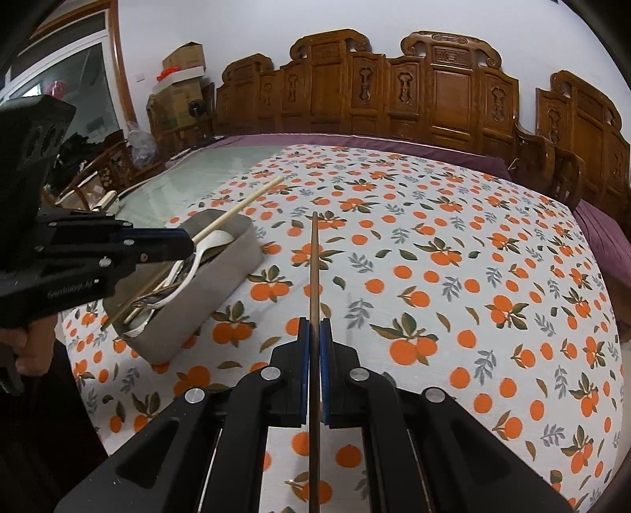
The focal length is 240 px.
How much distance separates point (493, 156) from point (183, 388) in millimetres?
1341

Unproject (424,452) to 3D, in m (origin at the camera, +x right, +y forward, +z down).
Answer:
(0.034, 0.052, 0.057)

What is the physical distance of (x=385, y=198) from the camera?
0.399 meters

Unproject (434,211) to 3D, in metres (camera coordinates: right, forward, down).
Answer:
(0.197, 0.357, -0.090)

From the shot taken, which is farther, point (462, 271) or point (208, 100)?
point (208, 100)

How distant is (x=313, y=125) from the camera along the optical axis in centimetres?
129.3

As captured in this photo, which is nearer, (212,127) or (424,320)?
(424,320)

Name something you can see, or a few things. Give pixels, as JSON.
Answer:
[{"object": "dark brown chopstick", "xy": [314, 269]}, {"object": "pale chopstick", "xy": [234, 210]}]

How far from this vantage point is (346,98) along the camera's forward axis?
1112 mm

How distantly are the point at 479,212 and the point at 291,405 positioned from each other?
1.400 feet

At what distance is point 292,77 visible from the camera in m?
1.203

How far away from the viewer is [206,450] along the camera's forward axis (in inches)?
2.09

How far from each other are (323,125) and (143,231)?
55.05 inches

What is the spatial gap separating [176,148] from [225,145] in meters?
0.497

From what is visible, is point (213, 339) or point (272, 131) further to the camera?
point (272, 131)

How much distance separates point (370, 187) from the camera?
43.4cm

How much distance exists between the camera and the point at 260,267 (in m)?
0.305

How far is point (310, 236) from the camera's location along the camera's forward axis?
33.8cm
